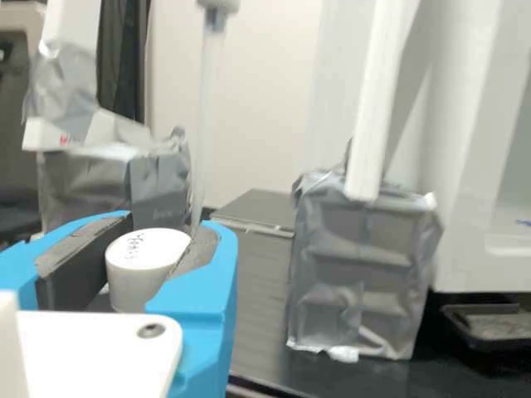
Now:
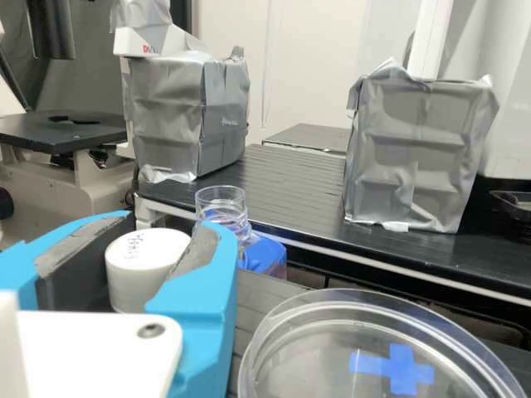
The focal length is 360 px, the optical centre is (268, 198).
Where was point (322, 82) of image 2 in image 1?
[277, 141]
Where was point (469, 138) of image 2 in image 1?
[415, 259]
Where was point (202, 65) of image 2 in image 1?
[127, 162]
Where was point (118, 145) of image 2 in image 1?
[33, 238]
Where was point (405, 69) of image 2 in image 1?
[344, 185]
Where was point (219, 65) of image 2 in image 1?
[149, 159]
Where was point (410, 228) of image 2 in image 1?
[360, 355]
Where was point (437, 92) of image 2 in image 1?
[378, 211]
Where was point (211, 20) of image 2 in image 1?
[166, 78]
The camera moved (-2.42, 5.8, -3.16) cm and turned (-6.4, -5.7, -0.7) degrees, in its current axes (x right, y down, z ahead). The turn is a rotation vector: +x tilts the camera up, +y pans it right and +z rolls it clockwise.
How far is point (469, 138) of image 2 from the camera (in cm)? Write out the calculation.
Same point in image 1: (415, 259)
Lens distortion: small
Corrected for the turn = (415, 259) rotated by (6.4, 5.7, 0.7) degrees = (456, 222)
Disparity in y = 222 - 138 = 84 px
Pixels from centre = 222 - 198 = 24 px
Depth = (focal length * move down - pixels from centre * move ahead) / disparity = (360 * 5.8 - 24 * (-3.16)) / 84 = (2088 - (-75.84)) / 84 = 2163.84 / 84 = 25.8 cm
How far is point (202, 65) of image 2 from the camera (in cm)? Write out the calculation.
Same point in image 1: (127, 162)
Lens distortion: small
Corrected for the turn = (127, 162) rotated by (6.4, 5.7, 0.7) degrees = (166, 121)
Disparity in y = 121 - 65 = 56 px
Pixels from centre = 121 - 198 = -77 px
Depth = (focal length * move down - pixels from centre * move ahead) / disparity = (360 * 5.8 - (-77) * (-3.16)) / 56 = (2088 - 243.32) / 56 = 1844.68 / 56 = 32.9 cm
